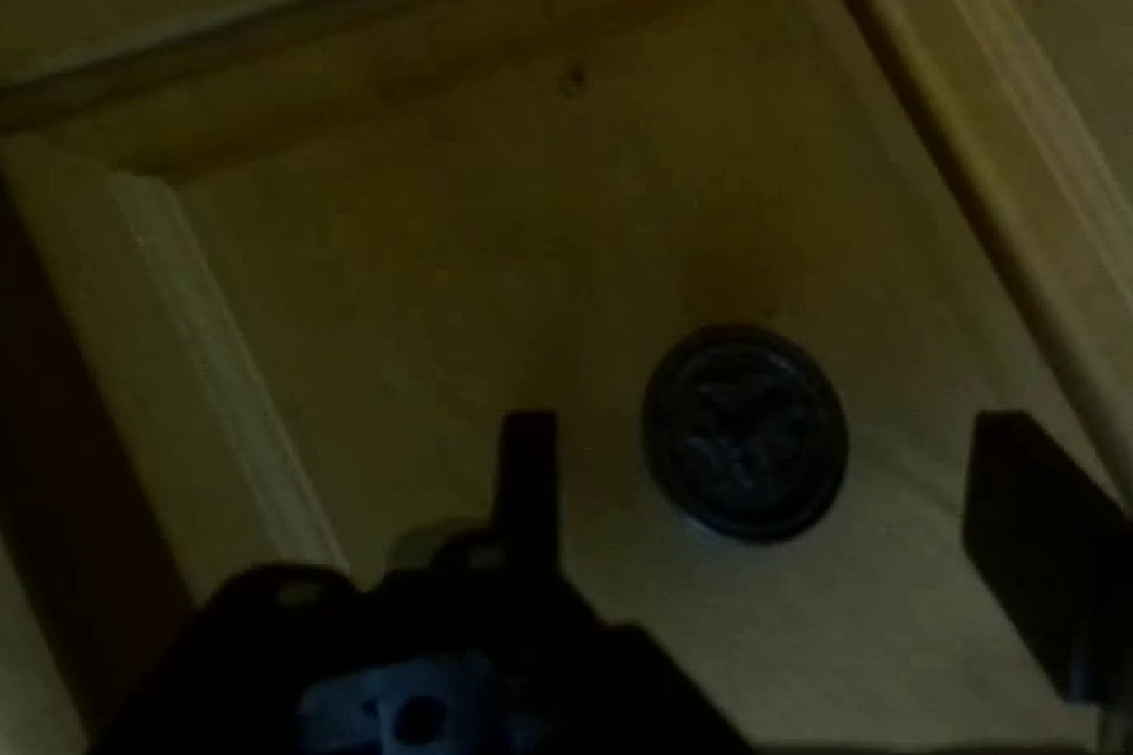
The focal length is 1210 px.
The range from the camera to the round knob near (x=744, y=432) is 16cm.
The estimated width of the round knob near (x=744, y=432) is 3cm.
